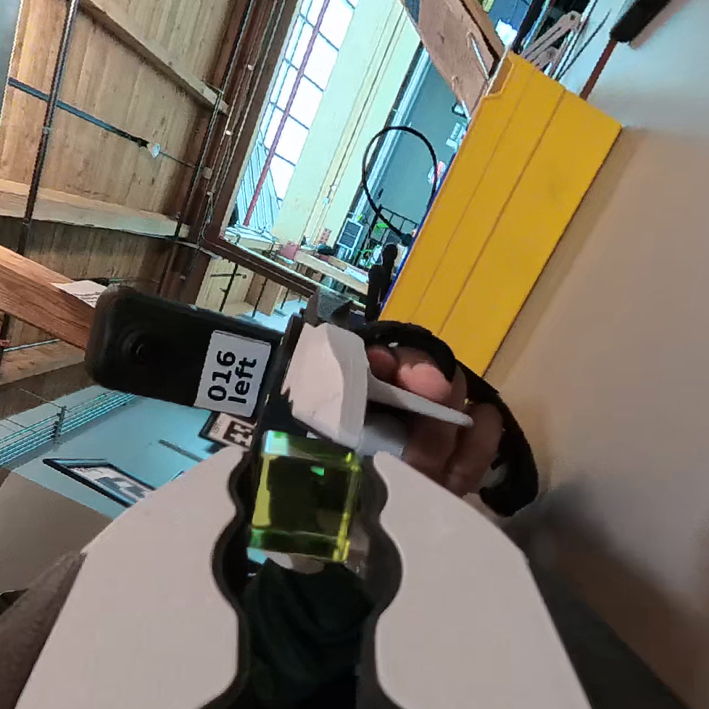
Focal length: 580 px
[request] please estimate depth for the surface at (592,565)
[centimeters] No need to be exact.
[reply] It's roughly 19 centimeters from the lens.
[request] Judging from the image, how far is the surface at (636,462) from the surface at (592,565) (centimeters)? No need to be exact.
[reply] Approximately 4 centimeters.
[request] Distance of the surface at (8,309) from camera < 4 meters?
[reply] Yes
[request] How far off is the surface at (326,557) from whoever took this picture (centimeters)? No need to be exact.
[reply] The depth is 13 centimeters.
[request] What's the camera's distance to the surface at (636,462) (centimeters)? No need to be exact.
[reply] The depth is 20 centimeters.
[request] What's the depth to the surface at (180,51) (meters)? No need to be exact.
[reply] 5.56 meters, roughly.
